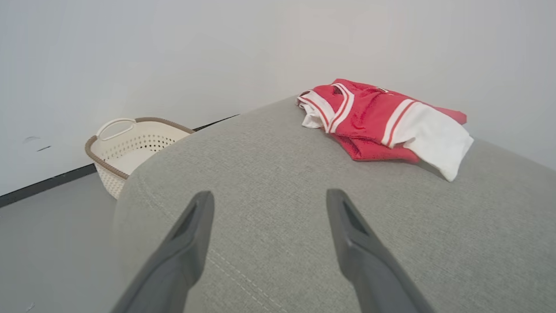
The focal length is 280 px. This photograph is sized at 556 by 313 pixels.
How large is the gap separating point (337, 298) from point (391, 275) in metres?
0.192

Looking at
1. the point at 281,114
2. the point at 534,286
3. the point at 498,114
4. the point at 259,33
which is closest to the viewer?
the point at 534,286

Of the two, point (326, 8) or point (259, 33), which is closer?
point (326, 8)

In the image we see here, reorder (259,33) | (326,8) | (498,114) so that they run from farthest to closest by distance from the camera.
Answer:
(259,33)
(326,8)
(498,114)

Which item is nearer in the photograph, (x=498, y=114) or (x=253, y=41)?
(x=498, y=114)

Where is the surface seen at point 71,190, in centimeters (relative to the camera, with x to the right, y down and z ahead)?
(-58.1, 9.5, 78.7)

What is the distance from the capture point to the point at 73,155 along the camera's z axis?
79.9cm

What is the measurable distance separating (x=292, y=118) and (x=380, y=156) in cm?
16.7

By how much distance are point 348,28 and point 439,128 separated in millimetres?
489

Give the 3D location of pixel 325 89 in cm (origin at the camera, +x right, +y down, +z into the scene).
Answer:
(7.7, -11.0, 46.9)

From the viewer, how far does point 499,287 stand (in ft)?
0.797

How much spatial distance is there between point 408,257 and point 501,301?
0.253 feet

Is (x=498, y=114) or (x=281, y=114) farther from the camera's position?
(x=498, y=114)

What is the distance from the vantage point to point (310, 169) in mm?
352

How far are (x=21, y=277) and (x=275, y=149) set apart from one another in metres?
0.606

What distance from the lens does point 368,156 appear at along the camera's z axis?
0.364 m

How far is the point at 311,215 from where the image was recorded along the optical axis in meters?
0.297

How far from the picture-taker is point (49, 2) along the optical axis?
1.948ft

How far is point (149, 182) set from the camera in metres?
0.345

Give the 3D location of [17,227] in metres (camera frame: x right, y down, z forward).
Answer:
(-0.625, 0.170, 0.658)

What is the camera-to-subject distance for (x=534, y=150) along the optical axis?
0.619m

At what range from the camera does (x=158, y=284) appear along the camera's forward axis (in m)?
0.067

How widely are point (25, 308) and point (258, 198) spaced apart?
0.545 metres
